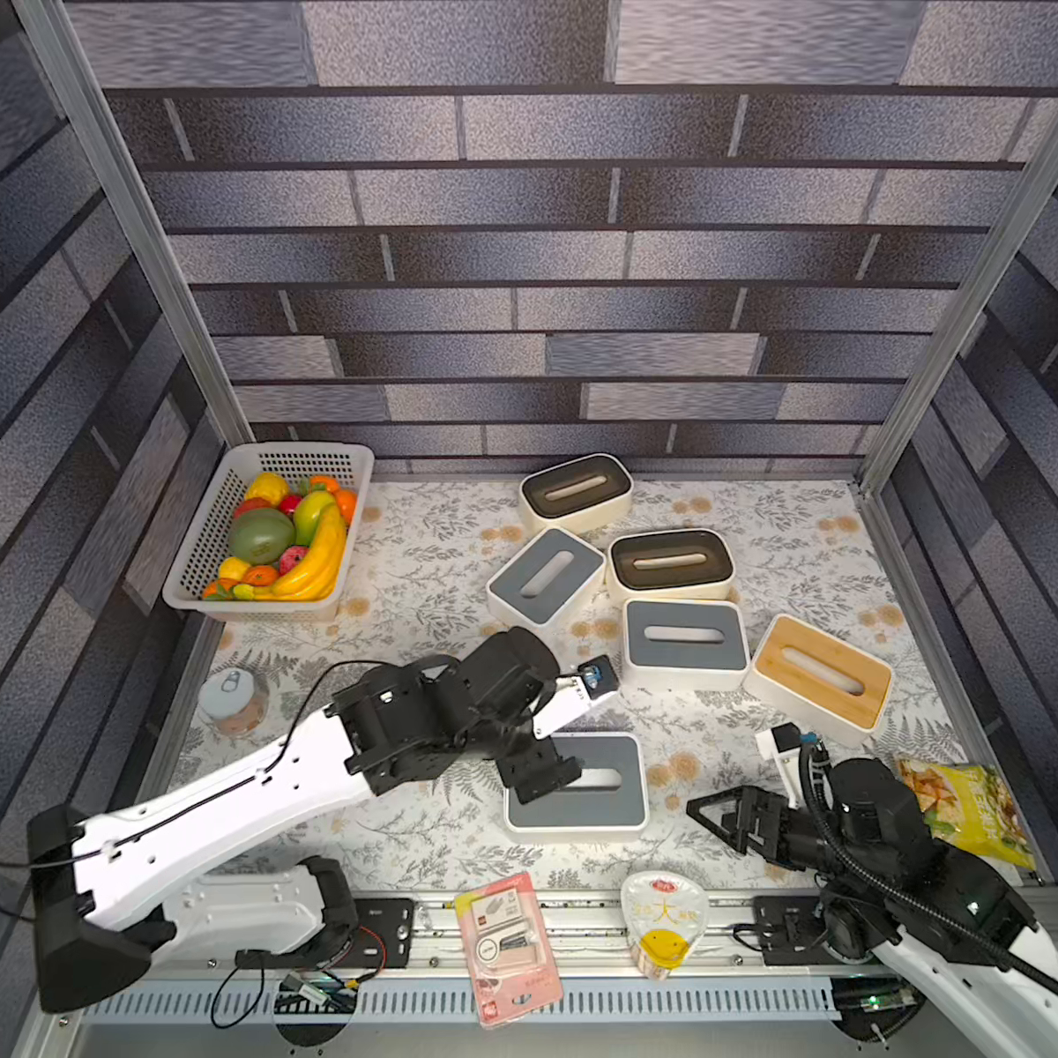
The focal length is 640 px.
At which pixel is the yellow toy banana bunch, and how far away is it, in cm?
(312, 579), 97.9 cm
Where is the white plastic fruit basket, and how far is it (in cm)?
(270, 533), 104.1 cm
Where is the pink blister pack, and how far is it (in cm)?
(509, 949), 72.3 cm
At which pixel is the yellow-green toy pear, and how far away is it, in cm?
(309, 506), 107.7 cm
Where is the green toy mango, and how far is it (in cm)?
(261, 535), 103.0 cm
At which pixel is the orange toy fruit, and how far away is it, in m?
(345, 499), 1.117 m
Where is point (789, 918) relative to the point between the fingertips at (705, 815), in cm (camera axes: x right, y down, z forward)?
10.3, 12.8, 1.3
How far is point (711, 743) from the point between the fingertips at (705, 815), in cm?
17.1
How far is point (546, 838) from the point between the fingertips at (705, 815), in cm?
20.8
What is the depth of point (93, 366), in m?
0.806
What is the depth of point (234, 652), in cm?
99.9
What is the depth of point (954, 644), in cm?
102.7
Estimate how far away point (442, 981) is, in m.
0.728
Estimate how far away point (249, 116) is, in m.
0.801
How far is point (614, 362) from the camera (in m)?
1.089
